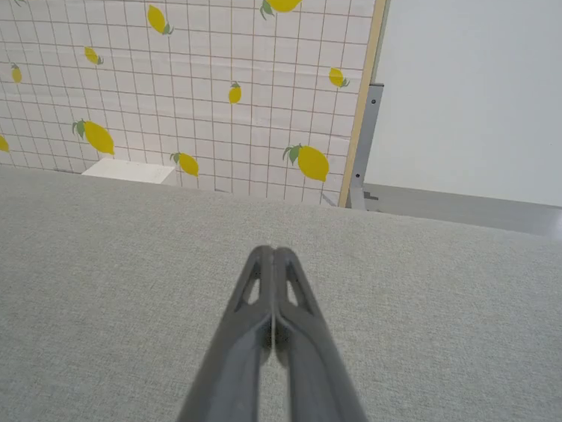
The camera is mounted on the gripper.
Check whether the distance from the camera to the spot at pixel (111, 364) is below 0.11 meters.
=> no
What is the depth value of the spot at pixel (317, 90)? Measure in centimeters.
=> 85.6 centimeters
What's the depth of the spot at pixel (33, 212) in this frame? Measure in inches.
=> 15.1 inches
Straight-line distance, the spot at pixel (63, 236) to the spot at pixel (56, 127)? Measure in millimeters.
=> 813 millimeters
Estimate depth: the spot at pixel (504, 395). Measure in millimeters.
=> 242 millimeters
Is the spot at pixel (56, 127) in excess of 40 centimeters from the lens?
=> yes
